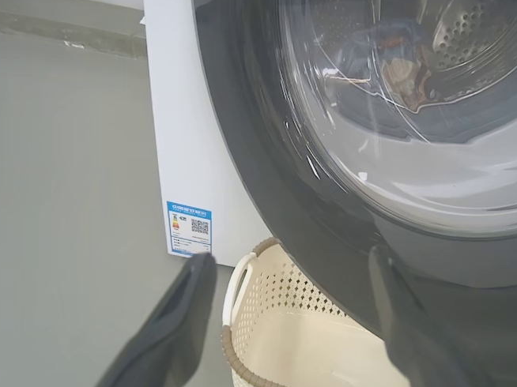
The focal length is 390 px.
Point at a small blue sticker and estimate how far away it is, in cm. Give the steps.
Position in the image: (190, 219)
Edges: (168, 228), (211, 228)
Apparent span = 211 - 168 = 43 px
True span ~ 6.7 cm
Depth = focal length * true span / apparent span = 390 * 6.7 / 43 = 60.8 cm
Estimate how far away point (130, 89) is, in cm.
102.0
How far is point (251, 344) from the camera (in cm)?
53.2
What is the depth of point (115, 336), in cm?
51.6
